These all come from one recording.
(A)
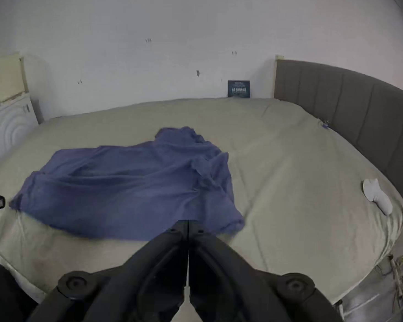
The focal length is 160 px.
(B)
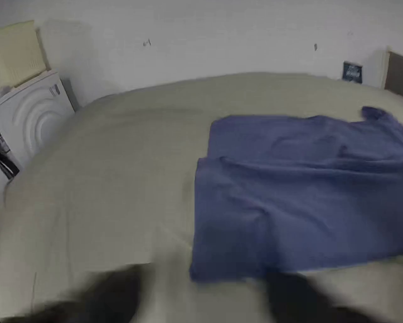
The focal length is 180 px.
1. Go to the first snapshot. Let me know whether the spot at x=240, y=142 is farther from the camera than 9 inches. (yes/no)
Yes.
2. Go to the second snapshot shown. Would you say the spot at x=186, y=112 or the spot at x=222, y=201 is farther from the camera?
spot at x=186, y=112
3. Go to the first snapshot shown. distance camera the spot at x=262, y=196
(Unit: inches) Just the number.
12.5
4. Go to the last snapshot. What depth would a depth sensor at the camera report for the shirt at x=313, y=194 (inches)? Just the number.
7.7
